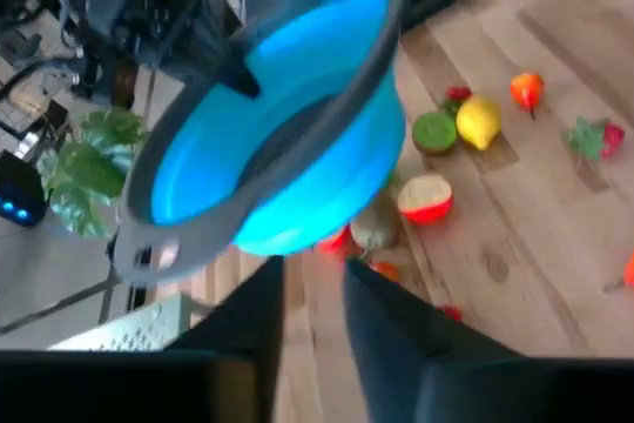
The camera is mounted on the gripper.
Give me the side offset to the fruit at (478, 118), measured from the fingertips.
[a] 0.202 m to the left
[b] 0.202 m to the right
[b] 0.202 m to the right
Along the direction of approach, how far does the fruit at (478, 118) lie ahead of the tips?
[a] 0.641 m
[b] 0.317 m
[b] 0.317 m
